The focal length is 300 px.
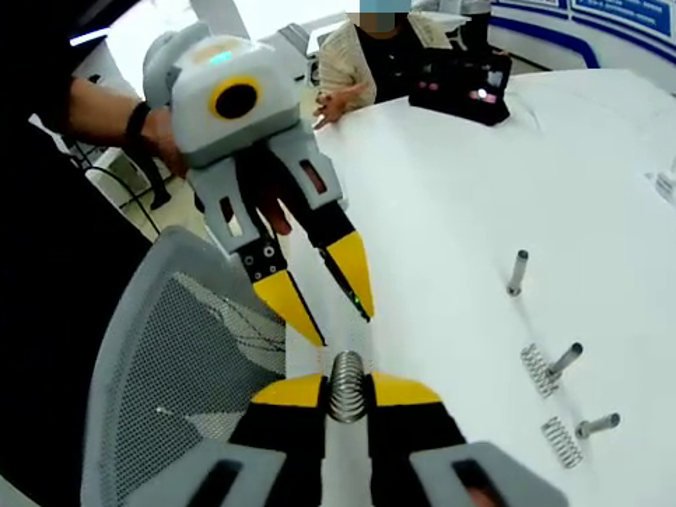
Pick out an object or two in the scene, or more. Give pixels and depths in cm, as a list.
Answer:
- seated person [378,37]: 66.4 cm

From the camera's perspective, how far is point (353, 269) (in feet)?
0.513

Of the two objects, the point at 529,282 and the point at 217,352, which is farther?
the point at 217,352

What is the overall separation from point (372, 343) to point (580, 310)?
217 millimetres

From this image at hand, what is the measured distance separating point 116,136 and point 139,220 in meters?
3.156

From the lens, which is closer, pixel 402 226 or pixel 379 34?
pixel 402 226

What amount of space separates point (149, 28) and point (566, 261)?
5022 mm

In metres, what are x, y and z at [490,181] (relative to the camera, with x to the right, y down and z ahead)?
(0.215, -0.100, 0.366)

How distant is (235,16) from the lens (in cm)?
300.3

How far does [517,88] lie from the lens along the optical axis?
20.58 inches

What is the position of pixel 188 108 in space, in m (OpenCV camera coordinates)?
(-0.074, -0.069, 0.118)

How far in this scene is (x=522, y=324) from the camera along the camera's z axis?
23.5cm

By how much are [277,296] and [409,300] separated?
18.2 centimetres

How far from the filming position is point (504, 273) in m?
0.276

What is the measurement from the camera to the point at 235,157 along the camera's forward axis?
0.543 ft

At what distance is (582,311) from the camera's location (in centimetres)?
21.3

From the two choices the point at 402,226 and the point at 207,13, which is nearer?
the point at 402,226

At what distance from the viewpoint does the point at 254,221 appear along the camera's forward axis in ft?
0.527
